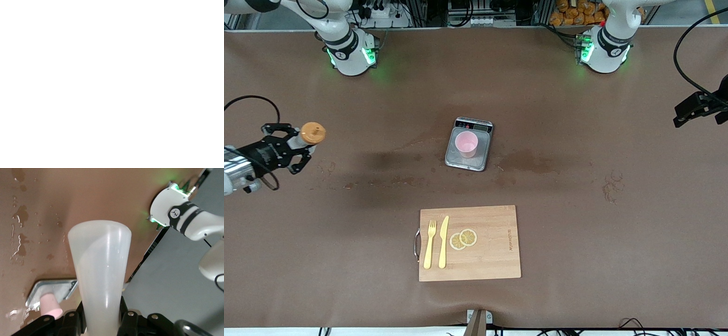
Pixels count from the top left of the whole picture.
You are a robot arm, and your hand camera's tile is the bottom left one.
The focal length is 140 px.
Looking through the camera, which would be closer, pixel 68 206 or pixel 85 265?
pixel 85 265

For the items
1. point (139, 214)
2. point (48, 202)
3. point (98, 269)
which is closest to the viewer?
point (98, 269)

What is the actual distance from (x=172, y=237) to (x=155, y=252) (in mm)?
241

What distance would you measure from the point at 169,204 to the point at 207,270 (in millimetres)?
291

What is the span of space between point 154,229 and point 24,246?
2.080 ft

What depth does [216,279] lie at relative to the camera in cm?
43.7

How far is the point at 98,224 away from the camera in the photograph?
126 mm

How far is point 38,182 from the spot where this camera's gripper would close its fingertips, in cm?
31.8

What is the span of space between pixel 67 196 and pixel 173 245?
4.067 feet

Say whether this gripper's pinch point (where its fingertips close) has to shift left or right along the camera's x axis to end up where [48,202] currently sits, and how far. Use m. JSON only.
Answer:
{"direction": "left", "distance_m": 0.161}

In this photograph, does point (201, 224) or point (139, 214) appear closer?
point (201, 224)

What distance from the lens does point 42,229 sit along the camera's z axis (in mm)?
398

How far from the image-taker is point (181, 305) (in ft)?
4.386

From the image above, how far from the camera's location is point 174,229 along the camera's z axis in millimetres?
552

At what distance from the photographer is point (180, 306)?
1.346 m

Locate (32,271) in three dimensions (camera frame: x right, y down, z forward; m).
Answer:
(-0.288, 0.068, 0.481)

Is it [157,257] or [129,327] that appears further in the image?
[157,257]

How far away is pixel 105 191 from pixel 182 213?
30.4 centimetres

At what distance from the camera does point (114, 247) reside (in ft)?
0.422

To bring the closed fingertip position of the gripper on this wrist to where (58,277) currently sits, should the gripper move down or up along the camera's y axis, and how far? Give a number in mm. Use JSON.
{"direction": "down", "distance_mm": 49}

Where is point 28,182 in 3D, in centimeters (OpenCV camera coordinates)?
(-19.3, -15.9, 30.6)

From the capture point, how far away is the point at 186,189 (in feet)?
1.948

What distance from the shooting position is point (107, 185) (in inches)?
16.69

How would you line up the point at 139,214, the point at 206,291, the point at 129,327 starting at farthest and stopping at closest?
the point at 206,291 > the point at 139,214 > the point at 129,327

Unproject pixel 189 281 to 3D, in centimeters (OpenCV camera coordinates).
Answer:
(72.9, 27.8, 127.1)

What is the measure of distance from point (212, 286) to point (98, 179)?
1268 mm

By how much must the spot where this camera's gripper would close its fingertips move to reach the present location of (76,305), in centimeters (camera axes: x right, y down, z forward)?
(-22.3, 27.9, 69.6)
